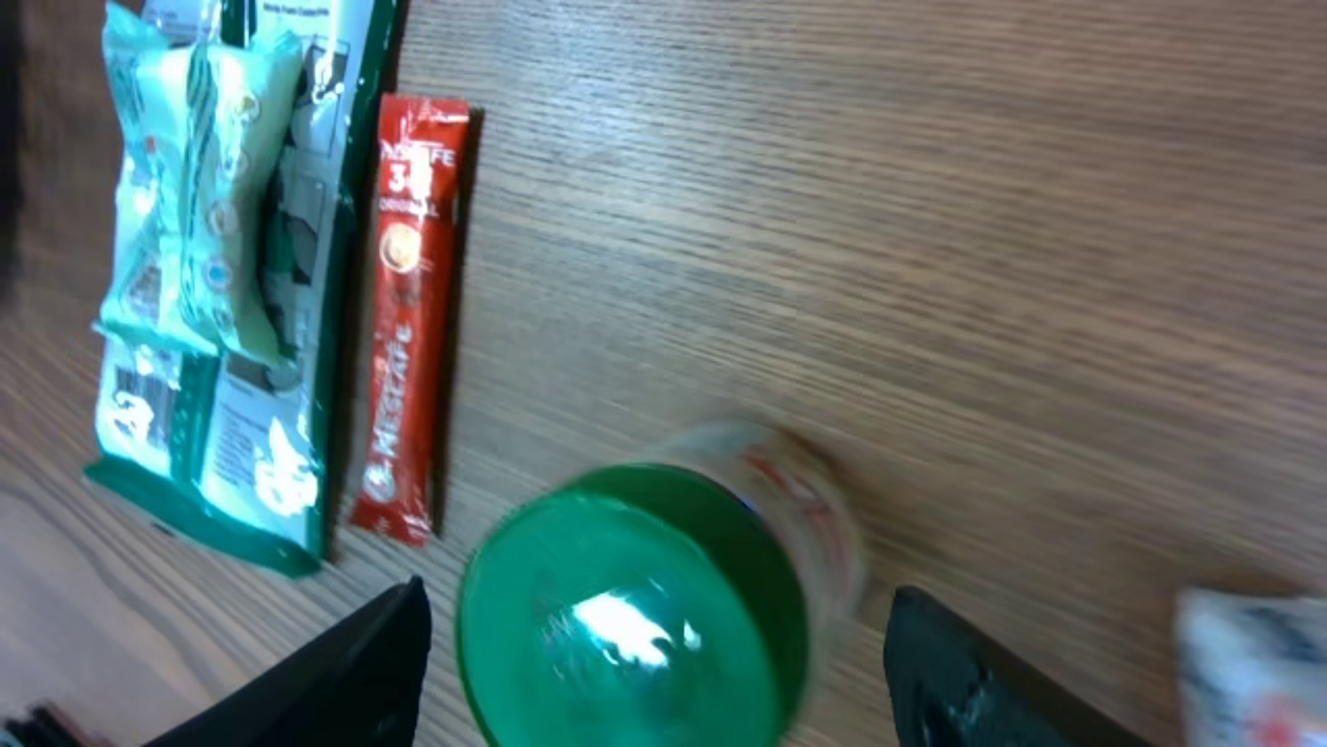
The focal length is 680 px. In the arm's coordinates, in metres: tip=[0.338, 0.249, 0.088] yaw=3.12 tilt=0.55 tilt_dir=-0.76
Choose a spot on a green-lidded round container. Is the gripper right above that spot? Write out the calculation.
Green-lidded round container: pixel (637, 619)
Where the gripper would land: (686, 590)
Gap right in the image ≈ -0.008 m
Gap up in the image ≈ -0.006 m
Image right, in the arm's axes = (cos(yaw), sin(yaw)) = (cos(3.12), sin(3.12)) = (-1.000, 0.022)
Image up, in the arm's axes = (-sin(yaw), cos(yaw)) = (-0.022, -1.000)
Move = gap right × image right + gap up × image up = -0.008 × (-1.000, 0.022) + (-0.006) × (-0.022, -1.000) = (0.008, 0.006) m
Goal = tip + move = (0.338, 0.249) + (0.008, 0.006) = (0.346, 0.255) m
Length of the move = √(0.008² + 0.006²) = 0.010 m
Lined up (within 0.02 m)? 0.010 < 0.02, so yes
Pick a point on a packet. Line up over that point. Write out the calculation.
Packet: pixel (421, 123)
Where the gripper would land: (686, 590)
Gap right in the image ≈ -0.127 m
Gap up in the image ≈ 0.107 m
Image right, in the arm's axes = (cos(yaw), sin(yaw)) = (cos(3.12), sin(3.12)) = (-1.000, 0.022)
Image up, in the arm's axes = (-sin(yaw), cos(yaw)) = (-0.022, -1.000)
Move = gap right × image right + gap up × image up = -0.127 × (-1.000, 0.022) + 0.107 × (-0.022, -1.000) = (0.125, -0.110) m
Goal = tip + move = (0.338, 0.249) + (0.125, -0.110) = (0.463, 0.139) m
Length of the move = √(0.125² + (-0.110)²) = 0.167 m
Lined up to begin with (within 0.02 m)? 0.167 ≥ 0.02, so no
